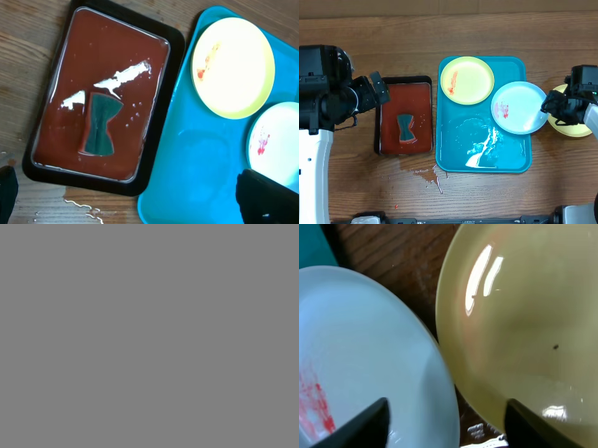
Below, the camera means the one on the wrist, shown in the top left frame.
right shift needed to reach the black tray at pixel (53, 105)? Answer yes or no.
no
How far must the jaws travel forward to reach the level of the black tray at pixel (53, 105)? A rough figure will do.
23cm
